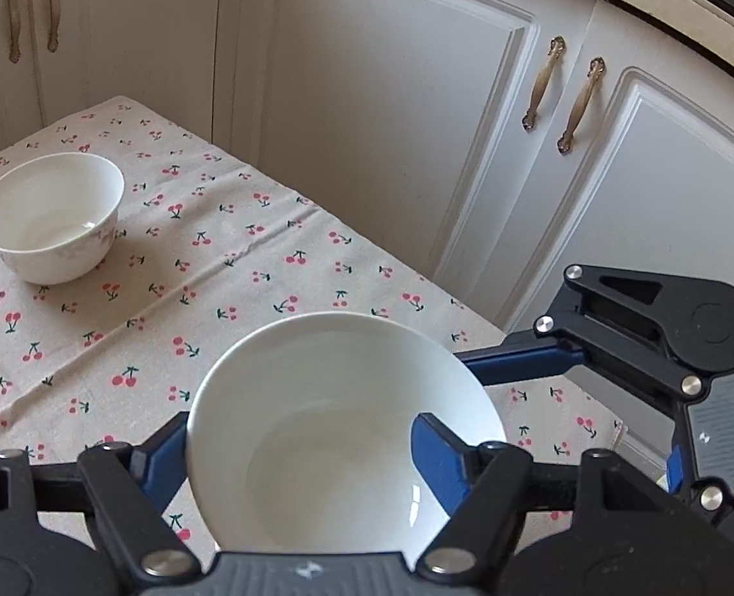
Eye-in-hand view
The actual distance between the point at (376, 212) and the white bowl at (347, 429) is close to 0.705 m.
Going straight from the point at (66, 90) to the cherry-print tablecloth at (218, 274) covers 0.560 m.
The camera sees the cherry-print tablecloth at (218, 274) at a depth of 0.322 m.
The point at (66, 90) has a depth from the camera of 0.604 m.
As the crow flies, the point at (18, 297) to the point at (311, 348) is 0.239 m.
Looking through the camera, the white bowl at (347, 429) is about 0.180 m away.
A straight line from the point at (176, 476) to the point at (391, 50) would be 0.692 m long.
